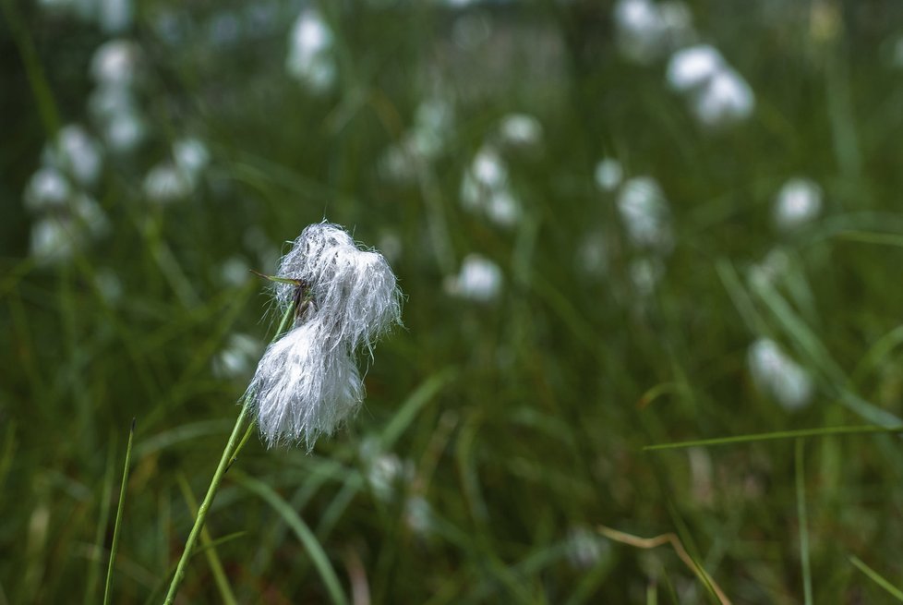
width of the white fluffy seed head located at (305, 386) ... 0.029 m
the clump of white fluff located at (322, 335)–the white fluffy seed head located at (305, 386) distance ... 0.015 m
